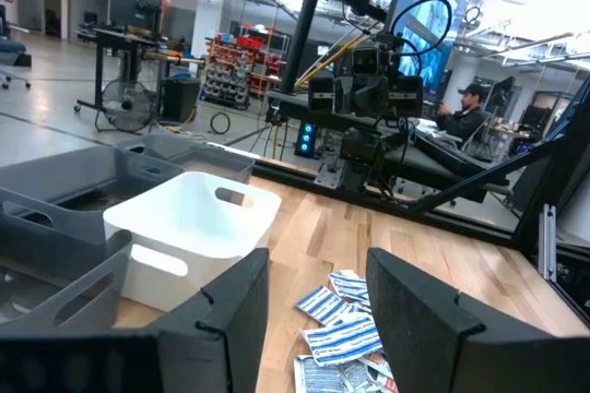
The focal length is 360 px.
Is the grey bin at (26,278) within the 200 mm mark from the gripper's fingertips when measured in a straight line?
No
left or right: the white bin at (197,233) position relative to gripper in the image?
left
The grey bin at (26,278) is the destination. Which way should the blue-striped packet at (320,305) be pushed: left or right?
left
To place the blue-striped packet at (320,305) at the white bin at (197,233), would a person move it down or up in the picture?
up
